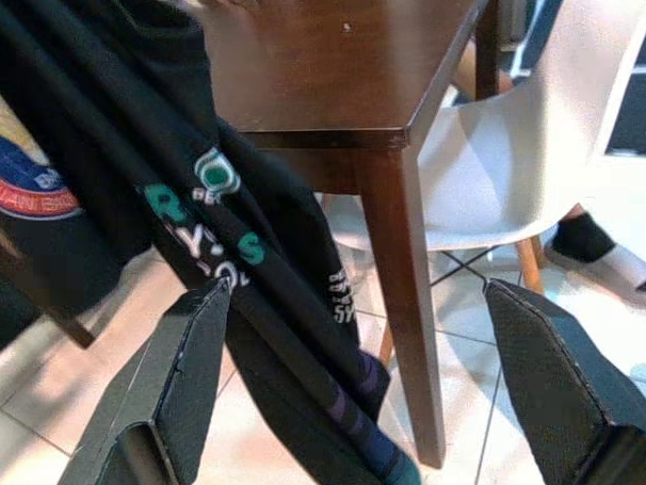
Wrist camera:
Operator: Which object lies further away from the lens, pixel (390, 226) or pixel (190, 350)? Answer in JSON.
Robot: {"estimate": "pixel (390, 226)"}
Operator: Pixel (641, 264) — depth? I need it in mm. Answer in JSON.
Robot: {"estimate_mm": 902}
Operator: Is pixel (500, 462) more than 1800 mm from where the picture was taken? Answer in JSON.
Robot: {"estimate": false}
